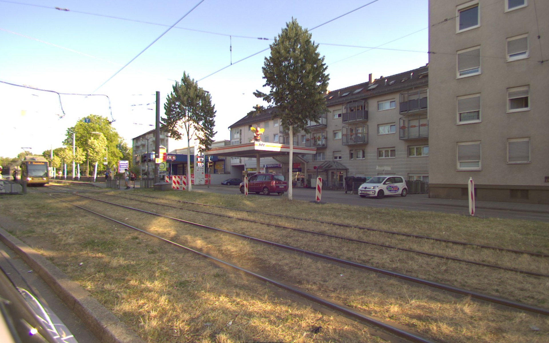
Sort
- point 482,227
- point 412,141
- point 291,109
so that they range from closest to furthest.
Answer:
point 482,227
point 291,109
point 412,141

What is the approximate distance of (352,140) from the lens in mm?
38837

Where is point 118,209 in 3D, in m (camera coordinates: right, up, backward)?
(-6.32, -1.58, -11.92)

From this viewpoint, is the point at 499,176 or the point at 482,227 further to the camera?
the point at 499,176

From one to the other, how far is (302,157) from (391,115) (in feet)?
50.2

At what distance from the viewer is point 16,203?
43.3 feet

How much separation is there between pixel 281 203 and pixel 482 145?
1242 cm

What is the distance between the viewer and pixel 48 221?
831 cm

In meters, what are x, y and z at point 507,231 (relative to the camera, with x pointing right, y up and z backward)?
(5.61, -1.39, -6.74)

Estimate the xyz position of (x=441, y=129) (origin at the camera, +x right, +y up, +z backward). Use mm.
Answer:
(10652, 2462, -17757)

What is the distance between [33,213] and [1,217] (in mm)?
807

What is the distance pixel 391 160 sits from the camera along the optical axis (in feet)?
114

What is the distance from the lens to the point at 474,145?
1663cm

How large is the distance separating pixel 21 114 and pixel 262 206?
1836cm

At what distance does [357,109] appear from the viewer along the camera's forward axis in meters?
39.0

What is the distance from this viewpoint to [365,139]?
37.4 meters

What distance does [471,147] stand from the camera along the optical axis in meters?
16.7

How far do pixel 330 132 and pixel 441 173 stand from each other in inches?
968

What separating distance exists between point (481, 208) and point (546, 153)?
4.87 meters

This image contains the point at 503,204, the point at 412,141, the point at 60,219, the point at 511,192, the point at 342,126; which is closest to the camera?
the point at 60,219

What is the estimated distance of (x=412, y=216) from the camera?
880 centimetres

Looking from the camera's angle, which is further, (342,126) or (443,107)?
(342,126)

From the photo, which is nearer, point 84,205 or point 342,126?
point 84,205
